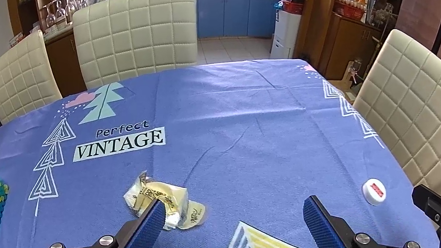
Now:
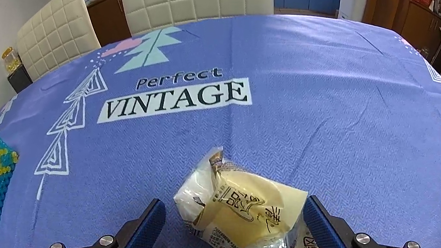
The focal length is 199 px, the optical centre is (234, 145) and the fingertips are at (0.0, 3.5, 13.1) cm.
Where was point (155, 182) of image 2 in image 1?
[115, 195]
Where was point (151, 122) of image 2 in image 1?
[108, 159]
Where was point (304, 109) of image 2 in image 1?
[196, 143]
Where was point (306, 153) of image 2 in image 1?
[194, 170]
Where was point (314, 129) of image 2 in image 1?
[201, 155]
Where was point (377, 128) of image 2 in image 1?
[247, 148]
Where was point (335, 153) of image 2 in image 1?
[211, 168]
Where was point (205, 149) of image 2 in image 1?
[139, 172]
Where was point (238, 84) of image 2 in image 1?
[157, 131]
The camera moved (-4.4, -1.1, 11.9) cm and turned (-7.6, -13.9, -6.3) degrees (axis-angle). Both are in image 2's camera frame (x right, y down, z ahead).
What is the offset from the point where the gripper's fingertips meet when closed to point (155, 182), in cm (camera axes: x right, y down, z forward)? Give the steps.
Same point in image 1: (115, 195)
Lens distortion: too large to triangulate
Depth ≈ 13.8 cm
Right of the camera ≈ -5.9 cm
Down from the camera ≈ 2.8 cm
Offset = (right, down, depth) - fingertips = (-5.9, 2.8, 13.8) - (0.0, 3.5, 13.1) = (-5.9, -0.7, 0.7) cm
Would the fingertips close on that exact spot? no
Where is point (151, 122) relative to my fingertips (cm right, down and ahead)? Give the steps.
Same point in image 1: (108, 159)
Lens distortion: too large to triangulate
Depth ≈ 17.2 cm
Right of the camera ≈ -7.6 cm
Down from the camera ≈ -2.2 cm
Offset = (right, down, depth) - fingertips = (-7.6, -2.2, 17.2) - (0.0, 3.5, 13.1) = (-7.6, -5.7, 4.1) cm
Would the fingertips close on that exact spot? no
